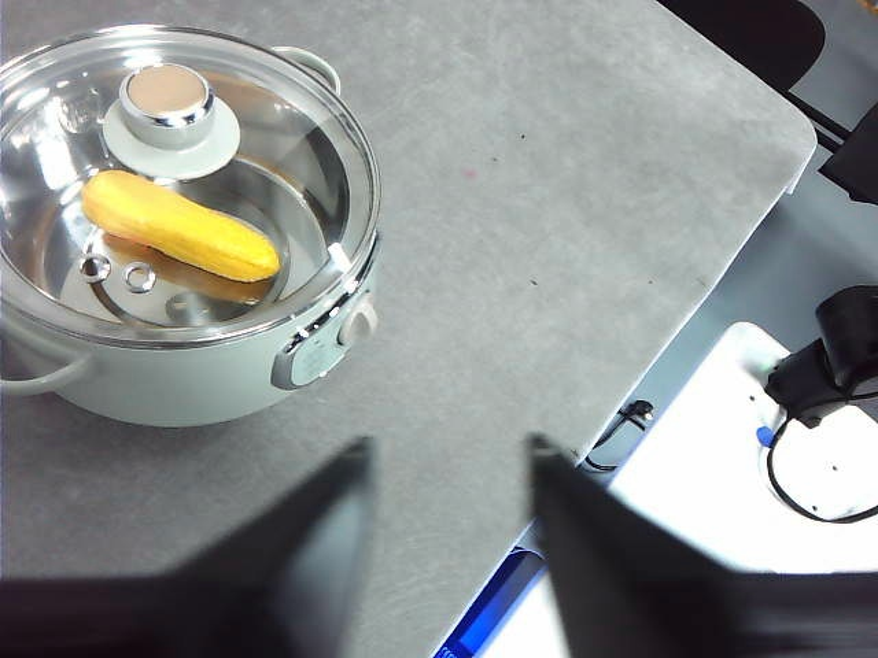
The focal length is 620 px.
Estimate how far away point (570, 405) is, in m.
0.517
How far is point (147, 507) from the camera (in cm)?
40.1
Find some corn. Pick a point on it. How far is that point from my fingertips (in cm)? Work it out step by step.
Where the fingertips would meet: at (448, 455), depth ≈ 13.3 cm
Corn: at (180, 228), depth ≈ 40.3 cm
Ahead = object depth − fingertip depth = 40.3 − 13.3 = 27.0 cm
Right of the fingertips ≈ -17.3 cm
Down from the fingertips ≈ -9.2 cm
Straight-line distance = √(ahead² + right² + down²) = √(27.0² + (-17.3)² + (-9.2)²) = 33.4 cm
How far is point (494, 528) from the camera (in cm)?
45.2
